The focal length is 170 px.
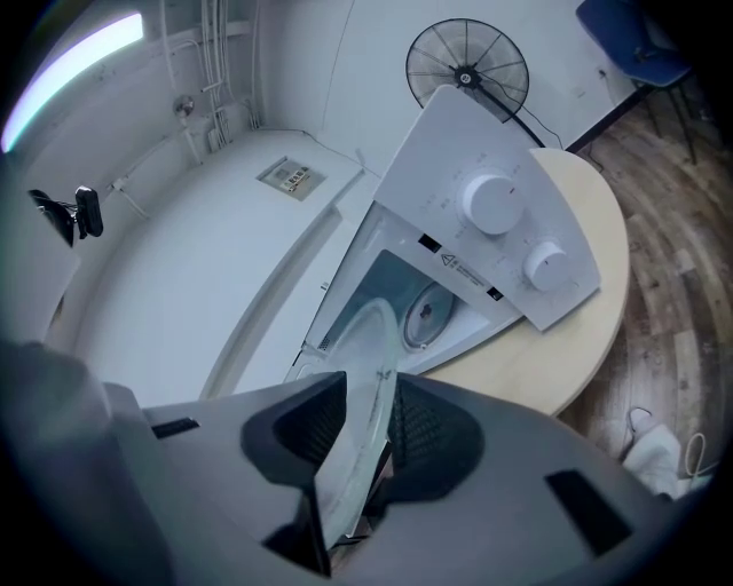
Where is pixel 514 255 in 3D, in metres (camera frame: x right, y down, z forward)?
(0.137, -0.030, 0.131)

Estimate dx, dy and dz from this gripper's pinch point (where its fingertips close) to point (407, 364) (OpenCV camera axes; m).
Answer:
(0.091, 0.109, 0.237)

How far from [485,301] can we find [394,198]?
0.548 ft

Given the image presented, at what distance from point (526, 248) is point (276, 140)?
96.07 inches

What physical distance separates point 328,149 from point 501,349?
2286 mm

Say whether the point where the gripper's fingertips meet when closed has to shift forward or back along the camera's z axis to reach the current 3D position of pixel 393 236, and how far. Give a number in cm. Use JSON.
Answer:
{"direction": "forward", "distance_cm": 6.4}

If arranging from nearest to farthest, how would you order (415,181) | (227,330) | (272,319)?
(415,181)
(227,330)
(272,319)

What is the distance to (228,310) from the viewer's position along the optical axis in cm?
96.1

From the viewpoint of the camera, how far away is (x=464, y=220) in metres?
0.120

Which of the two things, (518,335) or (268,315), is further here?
(268,315)

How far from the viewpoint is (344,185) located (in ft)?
5.036

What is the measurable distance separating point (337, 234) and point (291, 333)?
0.936m

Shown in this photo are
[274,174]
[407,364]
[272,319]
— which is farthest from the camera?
[274,174]

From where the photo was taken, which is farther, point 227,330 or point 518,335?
point 227,330

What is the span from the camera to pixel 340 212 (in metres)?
1.537

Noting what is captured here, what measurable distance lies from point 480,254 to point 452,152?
3.44 inches

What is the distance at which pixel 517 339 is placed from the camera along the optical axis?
203 mm

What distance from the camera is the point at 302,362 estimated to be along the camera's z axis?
1.094ft

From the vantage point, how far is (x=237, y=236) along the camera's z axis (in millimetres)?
1104

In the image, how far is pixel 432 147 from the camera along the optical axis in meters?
0.091

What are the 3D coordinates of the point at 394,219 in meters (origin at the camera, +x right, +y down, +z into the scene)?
(0.026, -0.066, 0.159)

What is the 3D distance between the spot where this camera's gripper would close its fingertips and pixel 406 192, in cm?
12.7

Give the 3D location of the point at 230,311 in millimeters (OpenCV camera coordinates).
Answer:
(-901, 158, 964)

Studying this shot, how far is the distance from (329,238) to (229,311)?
3.215 ft

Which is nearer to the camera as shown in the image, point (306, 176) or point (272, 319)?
point (272, 319)

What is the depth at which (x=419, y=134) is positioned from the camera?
8.8 cm

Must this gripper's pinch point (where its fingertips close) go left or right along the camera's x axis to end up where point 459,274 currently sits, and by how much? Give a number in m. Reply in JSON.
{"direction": "right", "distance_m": 0.109}
